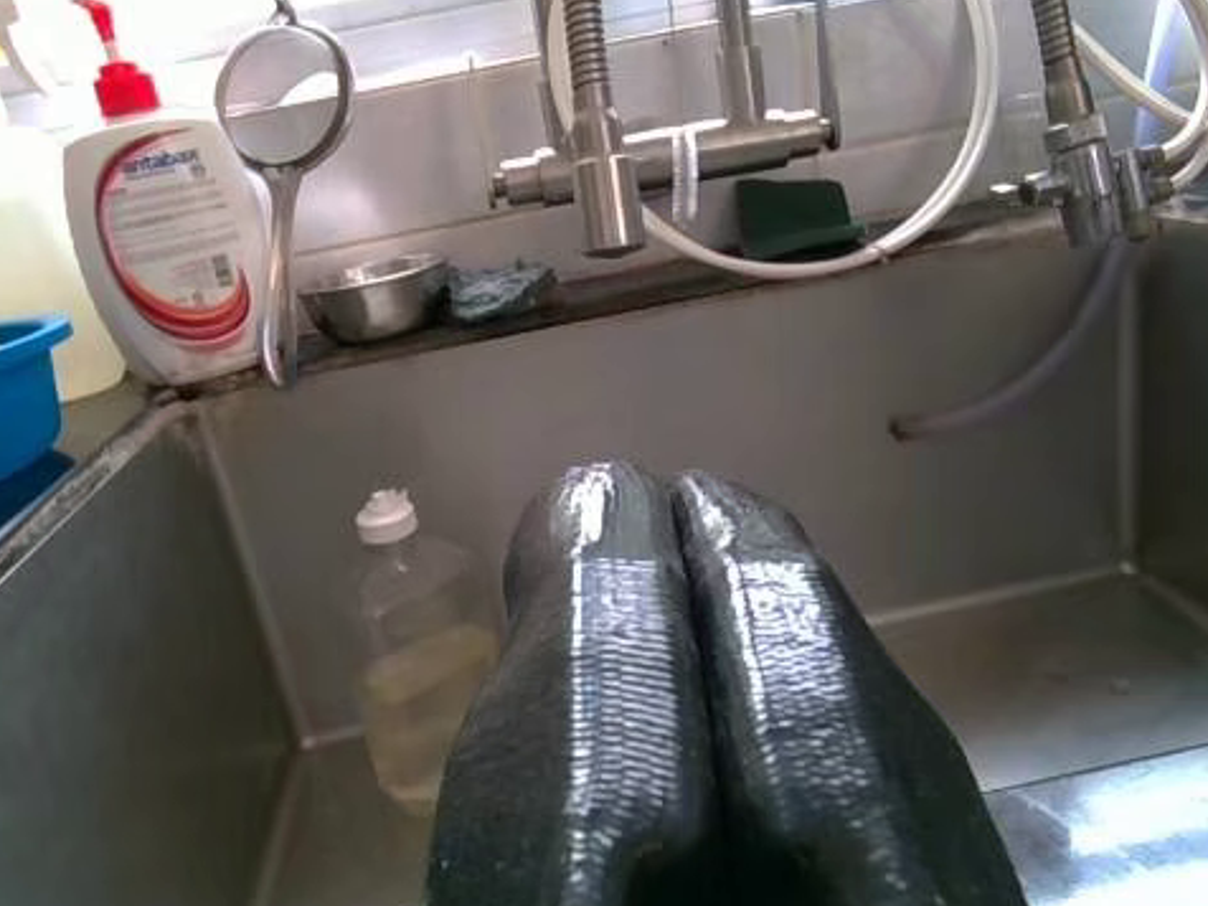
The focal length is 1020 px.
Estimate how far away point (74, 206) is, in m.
0.52
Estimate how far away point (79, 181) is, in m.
0.51
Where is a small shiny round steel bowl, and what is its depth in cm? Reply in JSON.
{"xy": [374, 300], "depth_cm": 54.3}
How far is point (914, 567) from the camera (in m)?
0.62
